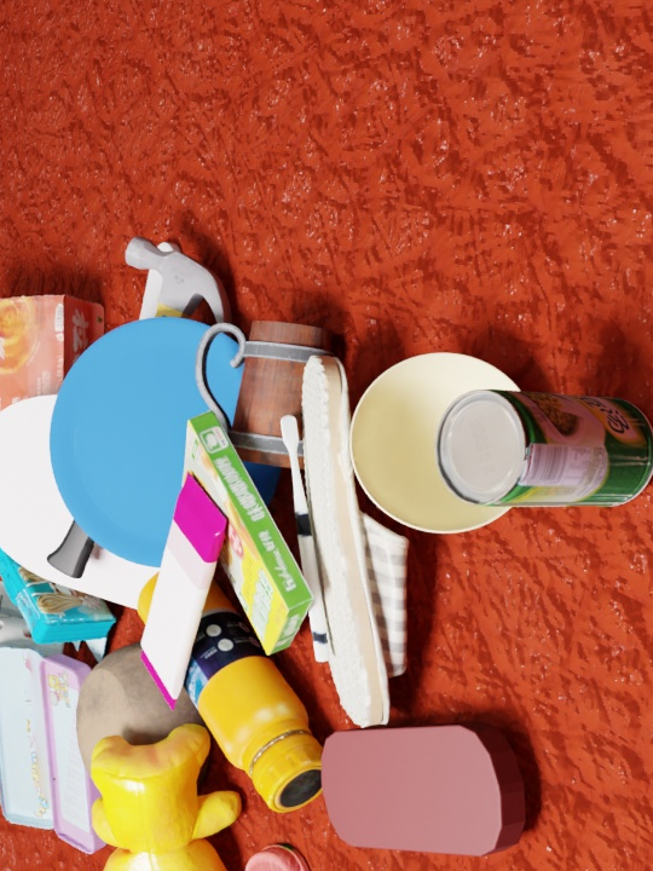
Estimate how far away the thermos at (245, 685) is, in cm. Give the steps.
Opposite edges: (200, 622), (317, 796)
Physical span across the view: about 17.9 cm
Span in pixels = sqrt((317 - 200)^2 + (796 - 622)^2) = 210 px
Focal length: about 1110 px
Distance from the camera = focal length * physical span / span in pixels = 1110 * 17.9 / 210 = 94.6 cm
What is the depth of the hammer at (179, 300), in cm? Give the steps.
Opposite edges: (160, 246), (78, 577)
Physical span across the view: about 32.1 cm
Span in pixels = sqrt((160 - 78)^2 + (577 - 246)^2) = 341 px
Distance from the camera = focal length * physical span / span in pixels = 1110 * 32.1 / 341 = 104.5 cm
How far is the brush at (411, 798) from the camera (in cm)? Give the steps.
Opposite edges: (322, 790), (524, 790)
Physical span across the view: about 14.1 cm
Span in pixels = 524 - 322 = 202 px
Distance from the camera = focal length * physical span / span in pixels = 1110 * 14.1 / 202 = 77.5 cm
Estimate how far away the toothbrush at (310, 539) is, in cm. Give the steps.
Opposite edges: (288, 416), (324, 663)
Physical span across the view: about 18.9 cm
Span in pixels = sqrt((324 - 288)^2 + (663 - 416)^2) = 250 px
Distance from the camera = focal length * physical span / span in pixels = 1110 * 18.9 / 250 = 83.9 cm
